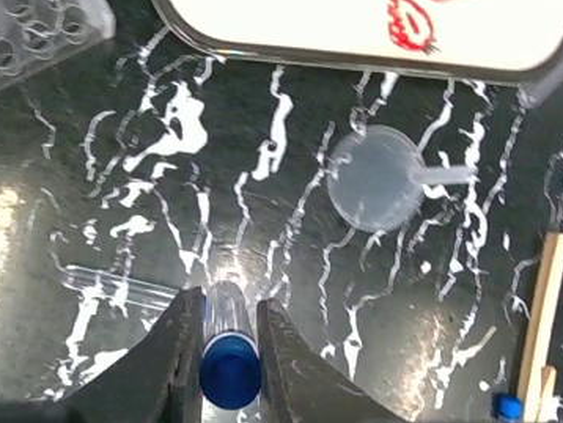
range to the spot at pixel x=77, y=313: 0.332 metres
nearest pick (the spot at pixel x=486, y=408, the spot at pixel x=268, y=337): The spot at pixel x=268, y=337
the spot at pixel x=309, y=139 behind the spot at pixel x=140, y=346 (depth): 0.262 metres
